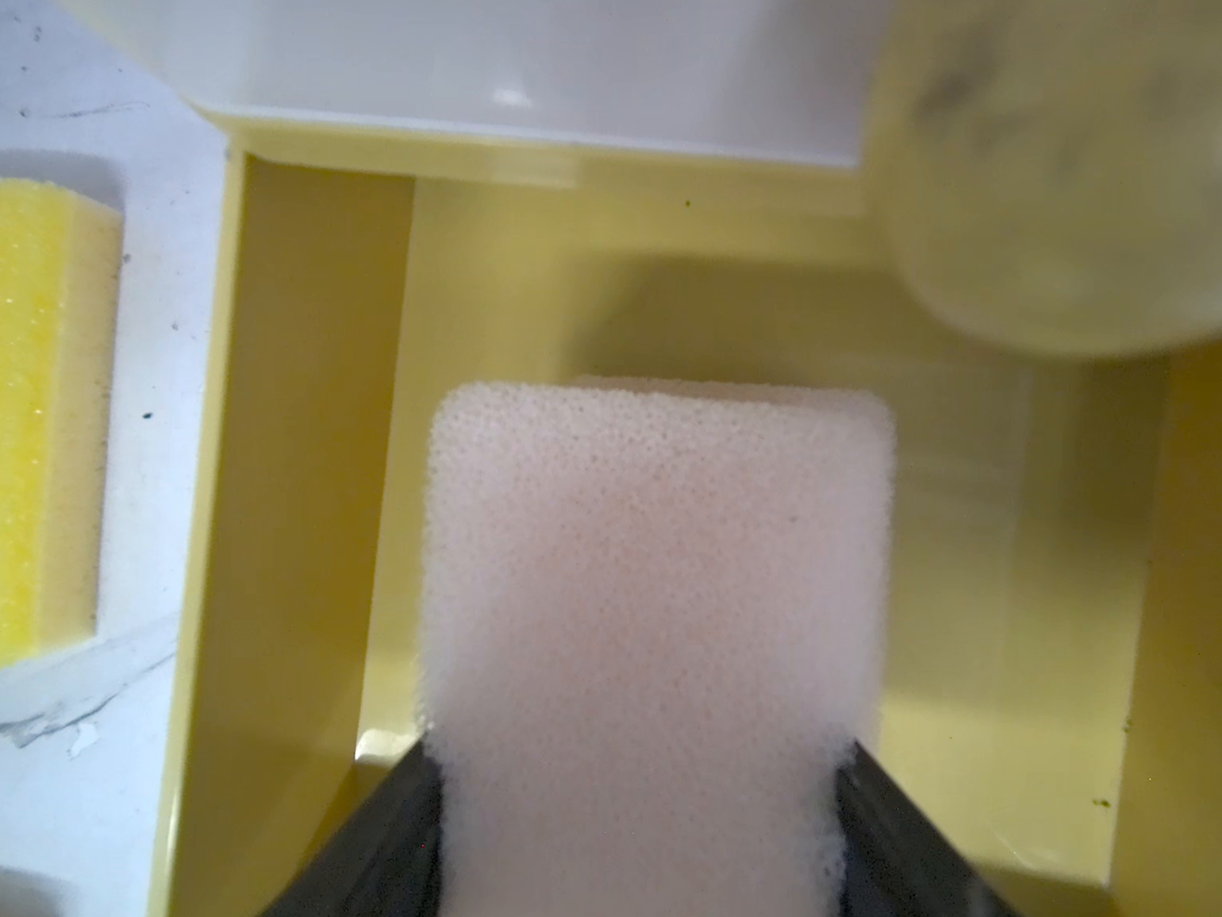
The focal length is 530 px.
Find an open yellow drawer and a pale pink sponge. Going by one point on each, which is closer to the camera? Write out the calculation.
Open yellow drawer: pixel (295, 479), depth: about 10.4 cm
Pale pink sponge: pixel (659, 602), depth: about 8.0 cm
Comparison: 8.0 < 10.4
Closer: pale pink sponge
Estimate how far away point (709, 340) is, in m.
0.14
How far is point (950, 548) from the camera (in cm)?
13.2
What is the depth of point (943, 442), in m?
0.13
